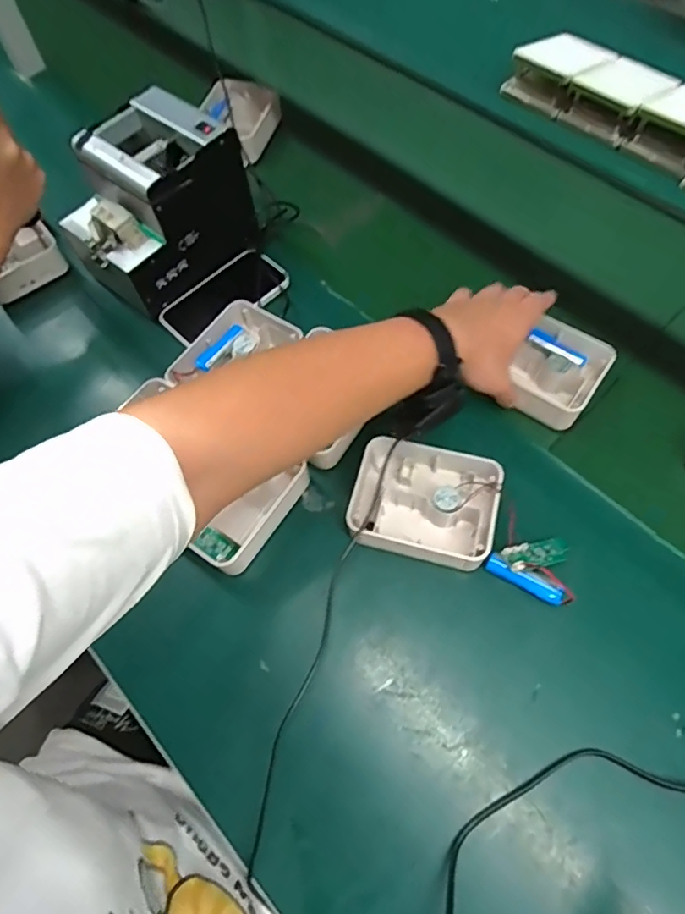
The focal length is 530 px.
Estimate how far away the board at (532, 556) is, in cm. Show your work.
Edges: (499, 557), (567, 547)
Real span ~ 6.1 cm
Span in the image = sqrt((567 - 499)**2 + (557 - 547)**2) = 69 px
Distance = focal length * real span / span in the image = 530 * 6.1 / 69 = 46.9 cm
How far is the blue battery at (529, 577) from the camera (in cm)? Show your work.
Edges: (487, 559), (564, 601)
Real span ~ 7.7 cm
Span in the image = sqrt((564 - 487)**2 + (601 - 559)**2) = 88 px
Distance = focal length * real span / span in the image = 530 * 7.7 / 88 = 46.4 cm
